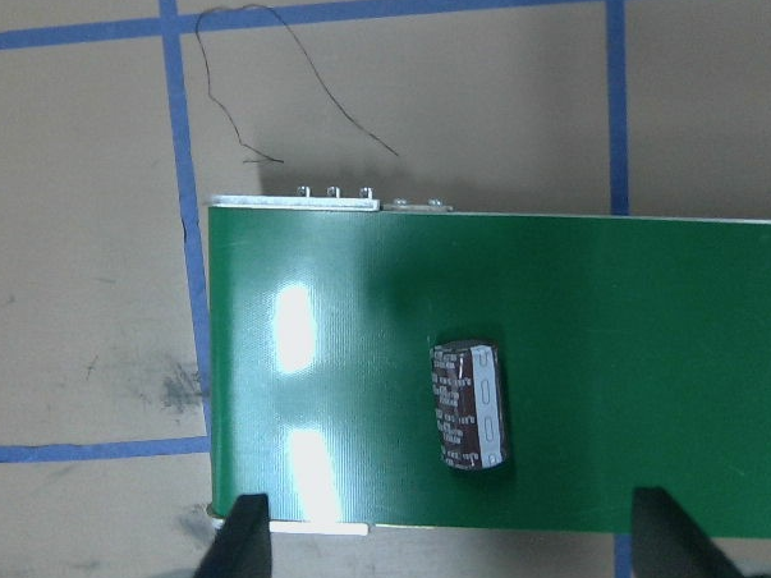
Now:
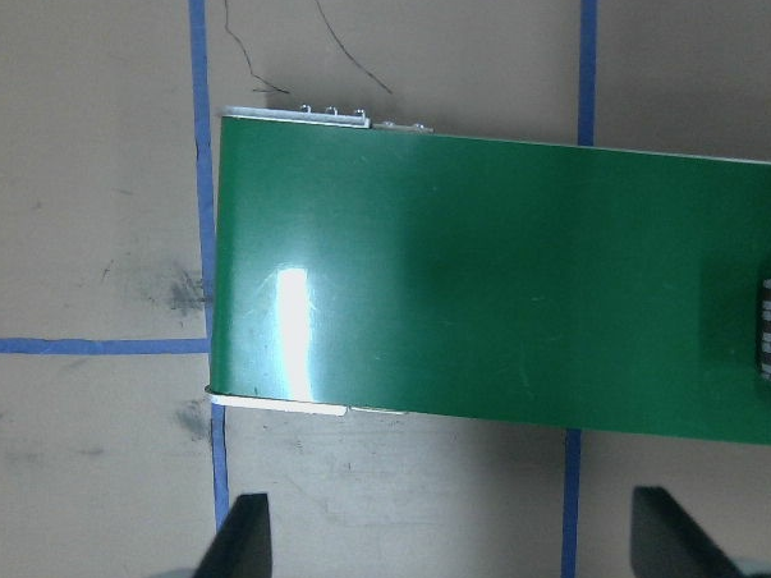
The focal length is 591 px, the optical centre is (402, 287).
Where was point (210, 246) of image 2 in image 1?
[205, 335]
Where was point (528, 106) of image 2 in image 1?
[552, 162]
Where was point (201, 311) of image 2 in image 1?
[199, 406]
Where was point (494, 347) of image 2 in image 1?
[535, 450]
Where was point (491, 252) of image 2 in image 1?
[526, 343]
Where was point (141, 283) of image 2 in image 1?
[130, 379]
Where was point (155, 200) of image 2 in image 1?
[141, 287]
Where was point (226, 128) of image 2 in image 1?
[214, 220]
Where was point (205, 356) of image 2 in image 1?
[206, 457]
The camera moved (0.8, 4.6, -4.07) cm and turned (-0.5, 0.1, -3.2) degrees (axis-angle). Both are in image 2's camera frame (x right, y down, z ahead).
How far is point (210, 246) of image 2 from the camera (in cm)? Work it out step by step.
Same point in image 1: (205, 335)
Lens distortion: small
With the camera's turn undone = (205, 335) rotated by (0.5, -0.1, 3.2) degrees = (202, 319)
Parallax in y = 319 − 246 = 73 px
Pixels from centre = 319 − 287 = 32 px
Depth = (focal length × move down − pixels from centre × move ahead) / parallax = (591 × 4.6 − 32 × (-4.07)) / 73 = (2718.6 − (-130.24)) / 73 = 2848.84 / 73 = 39.0 cm
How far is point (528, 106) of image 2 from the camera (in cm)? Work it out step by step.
Same point in image 1: (552, 162)
Lens distortion: small
With the camera's turn undone = (552, 162) rotated by (0.5, -0.1, 3.2) degrees = (558, 165)
Parallax in y = 165 − 106 = 59 px
Pixels from centre = 165 − 287 = -122 px
Depth = (focal length × move down − pixels from centre × move ahead) / parallax = (591 × 4.6 − (-122) × (-4.07)) / 59 = (2718.6 − 496.54) / 59 = 2222.06 / 59 = 37.7 cm
